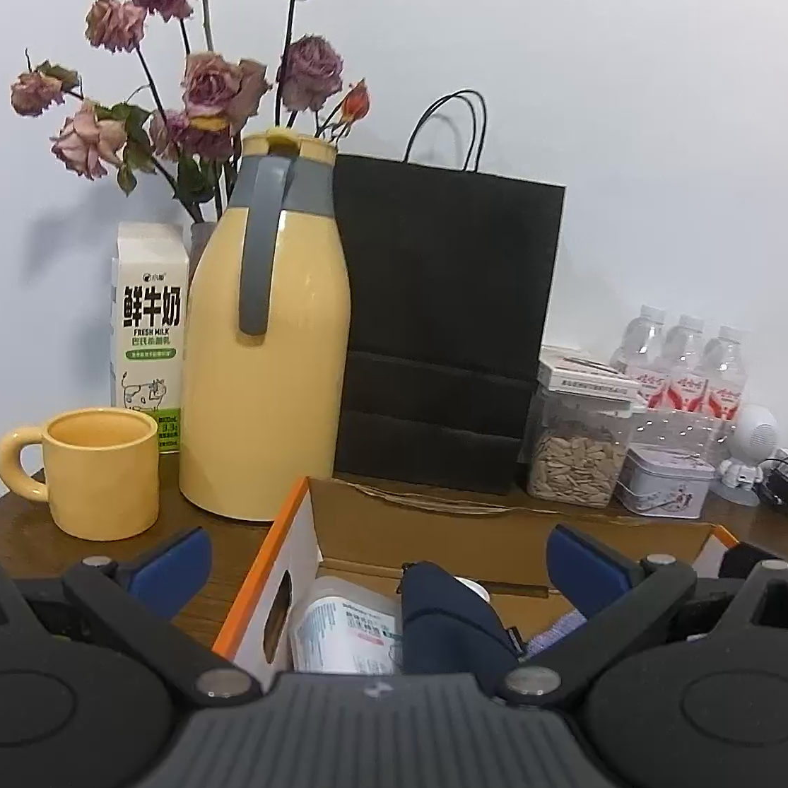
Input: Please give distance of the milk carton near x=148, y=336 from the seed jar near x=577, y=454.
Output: Approximately 454 mm
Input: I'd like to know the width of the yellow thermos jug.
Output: Approximately 132 mm
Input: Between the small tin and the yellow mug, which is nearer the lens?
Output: The yellow mug
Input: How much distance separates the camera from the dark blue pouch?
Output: Approximately 227 mm
